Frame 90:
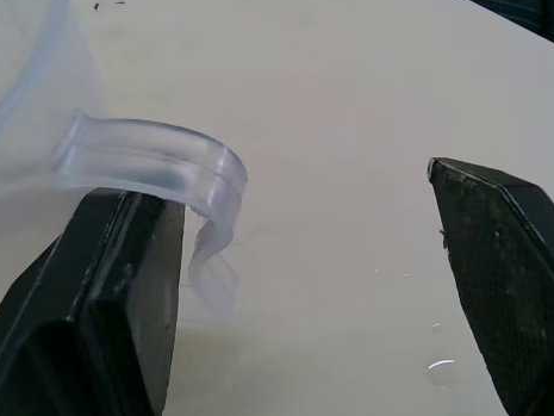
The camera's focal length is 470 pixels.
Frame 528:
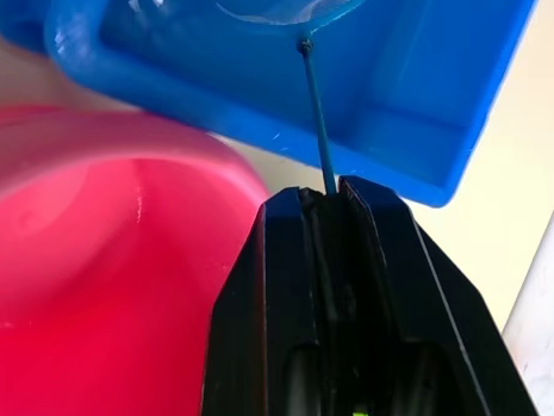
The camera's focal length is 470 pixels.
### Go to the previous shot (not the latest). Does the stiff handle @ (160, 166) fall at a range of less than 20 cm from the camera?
Yes

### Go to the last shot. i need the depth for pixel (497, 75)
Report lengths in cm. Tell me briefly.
Roughly 22 cm from the viewpoint.

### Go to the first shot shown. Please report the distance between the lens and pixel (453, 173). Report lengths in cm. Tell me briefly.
Depth: 9 cm.

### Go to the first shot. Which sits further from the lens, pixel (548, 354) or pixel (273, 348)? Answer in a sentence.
Pixel (273, 348) is more distant.

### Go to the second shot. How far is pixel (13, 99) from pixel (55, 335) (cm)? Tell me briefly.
Just about 9 cm.

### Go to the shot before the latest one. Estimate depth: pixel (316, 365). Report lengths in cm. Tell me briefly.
Approximately 12 cm.

